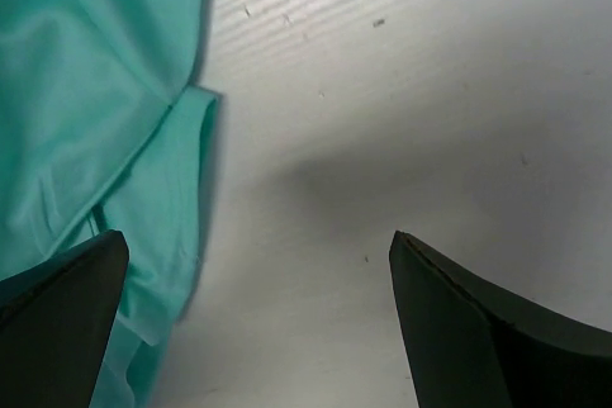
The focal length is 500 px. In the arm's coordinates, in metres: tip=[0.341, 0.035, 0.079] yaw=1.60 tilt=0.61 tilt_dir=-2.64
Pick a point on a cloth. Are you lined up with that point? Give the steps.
Cloth: at (41, 123)
Spot straight below the gripper: (312, 175)
Offset right in the image ~ -0.128 m
Offset up in the image ~ 0.016 m
Image right, in the arm's axes = (cos(yaw), sin(yaw)) = (cos(1.60), sin(1.60)) = (-0.029, 1.000)
Image up, in the arm's axes = (-sin(yaw), cos(yaw)) = (-1.000, -0.029)
Move = offset right * image right + offset up * image up = -0.128 * (-0.029, 1.000) + 0.016 * (-1.000, -0.029) = (-0.012, -0.128) m
Goal = tip + move = (0.341, 0.035) + (-0.012, -0.128) = (0.329, -0.093) m
Length of the move = sqrt((-0.012)**2 + (-0.128)**2) = 0.129 m
Lined up (within 0.02 m)? 0.129 >= 0.02, so no
